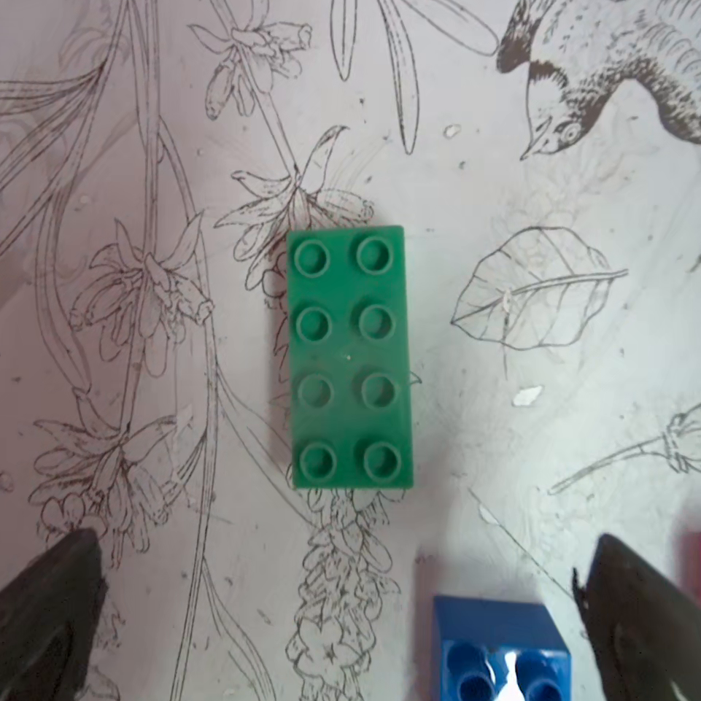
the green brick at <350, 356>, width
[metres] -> 0.031
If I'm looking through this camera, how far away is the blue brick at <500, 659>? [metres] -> 0.121
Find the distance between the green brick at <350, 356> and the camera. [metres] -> 0.127
